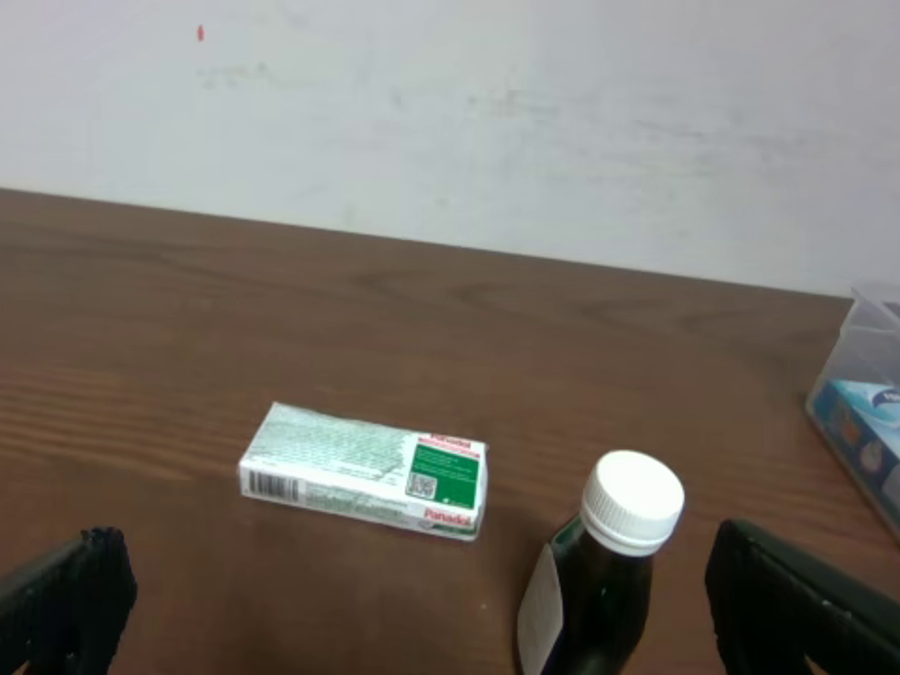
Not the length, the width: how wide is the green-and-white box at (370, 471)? approximately 4.9 cm
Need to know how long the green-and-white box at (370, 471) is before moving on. approximately 12.1 cm
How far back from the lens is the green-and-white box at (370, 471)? approximately 30.4 cm
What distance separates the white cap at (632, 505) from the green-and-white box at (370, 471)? approximately 14.4 cm
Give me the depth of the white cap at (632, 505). approximately 19.2 cm
